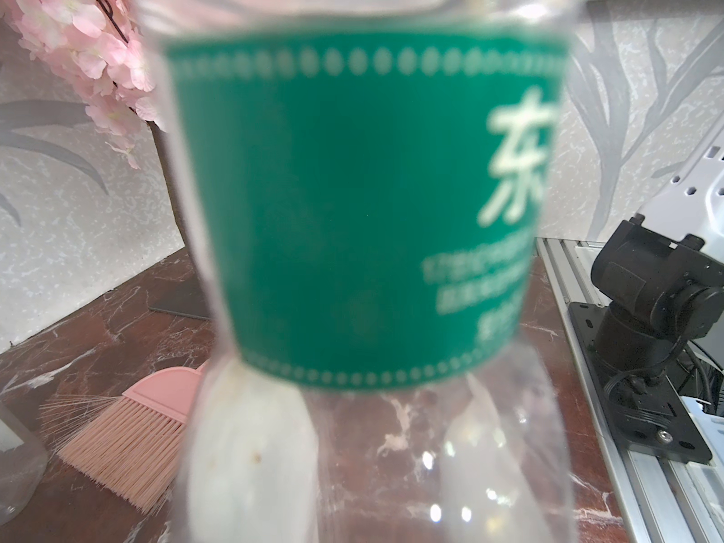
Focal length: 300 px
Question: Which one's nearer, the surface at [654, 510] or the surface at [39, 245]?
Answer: the surface at [654, 510]

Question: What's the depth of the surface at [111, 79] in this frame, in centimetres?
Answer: 32.3 cm

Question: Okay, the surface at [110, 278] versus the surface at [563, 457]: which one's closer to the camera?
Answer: the surface at [563, 457]

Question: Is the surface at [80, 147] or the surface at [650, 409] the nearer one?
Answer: the surface at [650, 409]

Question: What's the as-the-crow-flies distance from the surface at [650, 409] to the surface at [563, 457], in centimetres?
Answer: 10.1 cm

